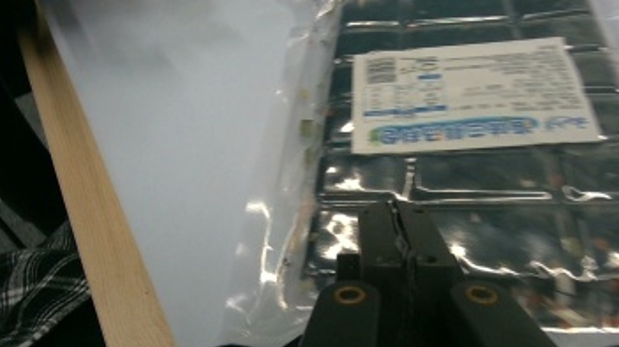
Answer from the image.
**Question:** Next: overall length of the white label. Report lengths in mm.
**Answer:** 94 millimetres.

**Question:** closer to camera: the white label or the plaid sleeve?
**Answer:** The white label.

